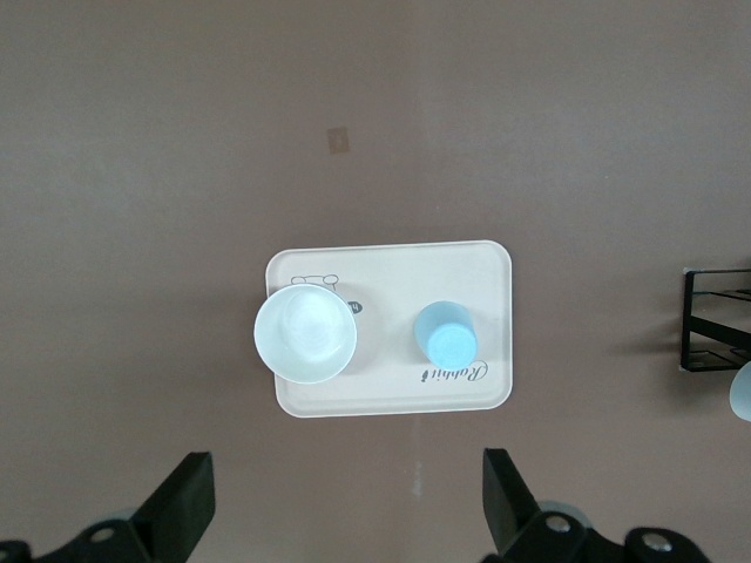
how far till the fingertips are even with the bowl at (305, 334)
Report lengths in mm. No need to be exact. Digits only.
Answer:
403
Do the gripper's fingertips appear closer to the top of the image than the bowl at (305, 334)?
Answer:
Nope.
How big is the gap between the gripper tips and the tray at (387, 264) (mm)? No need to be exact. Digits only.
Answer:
416
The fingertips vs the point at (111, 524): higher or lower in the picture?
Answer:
Higher.
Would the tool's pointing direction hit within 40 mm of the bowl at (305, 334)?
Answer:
Nope.
